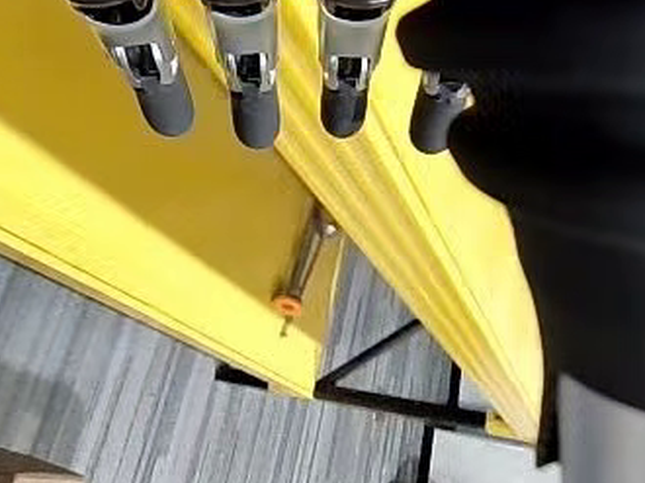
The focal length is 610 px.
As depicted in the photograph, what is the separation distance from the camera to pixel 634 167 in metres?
0.05

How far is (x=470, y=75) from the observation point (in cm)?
6.4

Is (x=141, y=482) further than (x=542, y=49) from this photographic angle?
Yes

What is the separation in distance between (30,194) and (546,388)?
0.51 meters

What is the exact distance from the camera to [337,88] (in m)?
0.17

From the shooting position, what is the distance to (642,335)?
6.1cm

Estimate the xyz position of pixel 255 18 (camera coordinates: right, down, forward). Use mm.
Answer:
(-16, -51, 141)

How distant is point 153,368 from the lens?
873 mm

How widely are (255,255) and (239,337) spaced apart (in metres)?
0.11

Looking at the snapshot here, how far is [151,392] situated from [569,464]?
0.87m

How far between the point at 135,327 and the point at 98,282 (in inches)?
11.56

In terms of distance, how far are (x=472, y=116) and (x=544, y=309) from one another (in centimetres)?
2.3

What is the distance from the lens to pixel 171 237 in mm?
655

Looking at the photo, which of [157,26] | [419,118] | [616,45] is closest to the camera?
[616,45]

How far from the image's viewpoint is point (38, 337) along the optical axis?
0.71 meters

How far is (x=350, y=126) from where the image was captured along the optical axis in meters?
0.19

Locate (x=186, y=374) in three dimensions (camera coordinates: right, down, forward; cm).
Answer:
(-21.2, 20.7, 93.4)

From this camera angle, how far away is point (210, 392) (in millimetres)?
980

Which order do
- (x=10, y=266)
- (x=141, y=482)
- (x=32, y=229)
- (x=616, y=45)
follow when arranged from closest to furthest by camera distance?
(x=616, y=45)
(x=32, y=229)
(x=10, y=266)
(x=141, y=482)

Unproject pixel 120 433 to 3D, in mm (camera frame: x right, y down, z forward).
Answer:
(-280, 265, 822)

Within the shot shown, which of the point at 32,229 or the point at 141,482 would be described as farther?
the point at 141,482

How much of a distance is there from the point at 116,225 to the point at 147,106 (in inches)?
17.94

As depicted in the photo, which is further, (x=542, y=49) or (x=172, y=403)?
(x=172, y=403)
